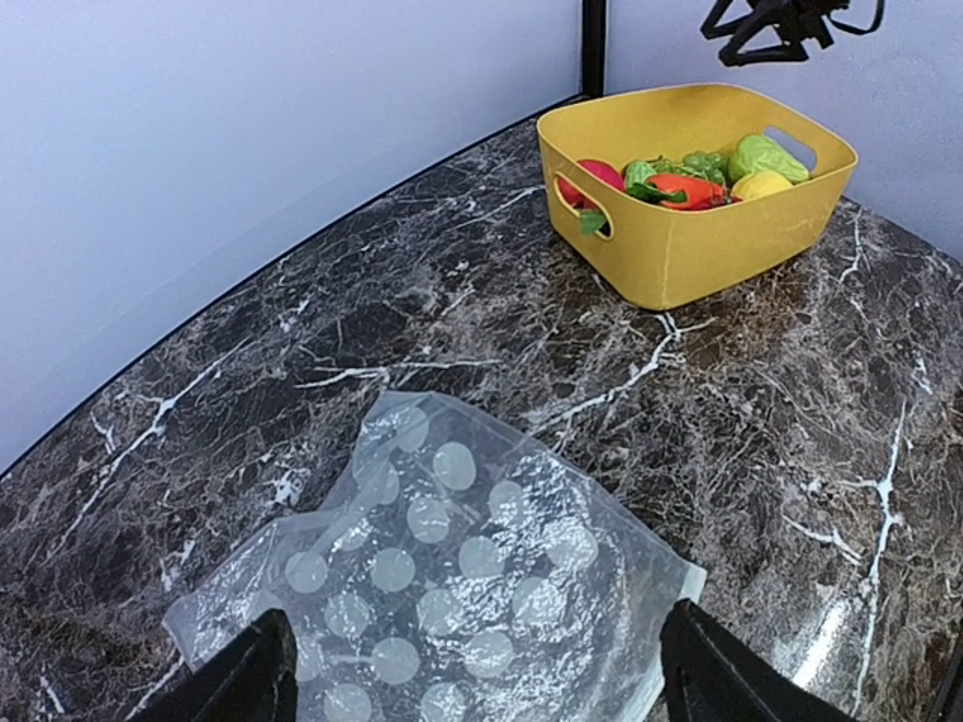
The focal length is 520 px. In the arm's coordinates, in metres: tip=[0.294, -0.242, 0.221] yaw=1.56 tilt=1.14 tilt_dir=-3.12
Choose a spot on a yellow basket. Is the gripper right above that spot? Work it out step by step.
Yellow basket: pixel (664, 256)
Where the gripper would land: (507, 701)
Error right in the image ≈ 0.135 m
Error up in the image ≈ 0.282 m
Image right, in the arm's axes = (cos(yaw), sin(yaw)) = (cos(1.56), sin(1.56)) = (0.011, 1.000)
Image up, in the arm's axes = (-sin(yaw), cos(yaw)) = (-1.000, 0.011)
Move = error right · image right + error up · image up = 0.135 · (0.011, 1.000) + 0.282 · (-1.000, 0.011) = (-0.281, 0.138) m
New position = tip + move = (0.294, -0.242) + (-0.281, 0.138) = (0.013, -0.104) m
Length of the move = √((-0.281)² + 0.138²) = 0.313 m
Lined up (within 0.02 m)? 0.313 ≥ 0.02, so no
